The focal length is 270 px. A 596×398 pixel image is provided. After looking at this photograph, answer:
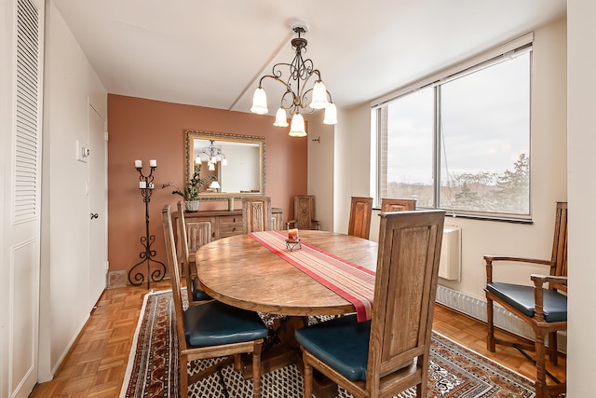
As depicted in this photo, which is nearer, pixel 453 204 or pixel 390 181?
pixel 453 204

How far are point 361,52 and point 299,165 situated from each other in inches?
93.2

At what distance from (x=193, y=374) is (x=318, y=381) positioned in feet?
2.61

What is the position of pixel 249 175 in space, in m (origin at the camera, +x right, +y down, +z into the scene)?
(-0.76, -0.36, 4.17)

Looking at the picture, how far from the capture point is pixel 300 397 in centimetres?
150

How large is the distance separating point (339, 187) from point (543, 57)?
2.55m

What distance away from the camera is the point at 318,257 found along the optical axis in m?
1.76

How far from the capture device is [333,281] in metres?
1.32

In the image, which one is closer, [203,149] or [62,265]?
[62,265]

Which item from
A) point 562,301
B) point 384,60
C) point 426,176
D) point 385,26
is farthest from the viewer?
point 426,176

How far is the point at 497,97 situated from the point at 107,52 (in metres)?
3.46

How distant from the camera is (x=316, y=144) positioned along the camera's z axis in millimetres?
4438

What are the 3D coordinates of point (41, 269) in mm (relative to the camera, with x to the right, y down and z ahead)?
(-1578, 435, 1654)

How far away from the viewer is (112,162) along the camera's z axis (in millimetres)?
3369

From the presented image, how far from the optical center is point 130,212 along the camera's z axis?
3471 mm

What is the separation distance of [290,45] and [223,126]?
2.02 m

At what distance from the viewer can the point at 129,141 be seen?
345 centimetres

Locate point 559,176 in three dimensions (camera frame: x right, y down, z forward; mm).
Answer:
(1884, -161, 1939)

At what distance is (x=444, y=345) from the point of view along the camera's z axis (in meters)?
2.03

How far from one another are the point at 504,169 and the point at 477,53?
3.47ft

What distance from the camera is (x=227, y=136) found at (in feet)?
13.1

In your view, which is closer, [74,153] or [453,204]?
[74,153]

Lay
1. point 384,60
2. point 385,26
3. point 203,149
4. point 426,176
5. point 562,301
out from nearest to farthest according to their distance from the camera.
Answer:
point 562,301 → point 385,26 → point 384,60 → point 426,176 → point 203,149
